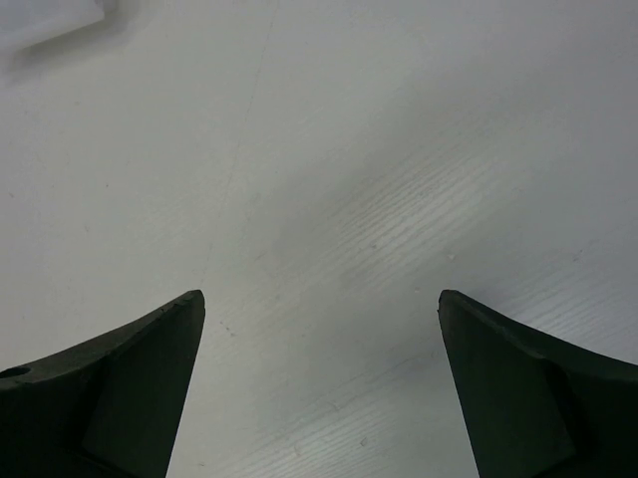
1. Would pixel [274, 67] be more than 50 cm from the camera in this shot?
no
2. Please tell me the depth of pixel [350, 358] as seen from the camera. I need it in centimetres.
20.9 cm
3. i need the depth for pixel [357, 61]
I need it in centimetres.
21.6 cm
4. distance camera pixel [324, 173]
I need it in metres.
0.219 m
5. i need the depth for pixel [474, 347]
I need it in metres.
0.116 m
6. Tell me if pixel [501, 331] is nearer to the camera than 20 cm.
yes
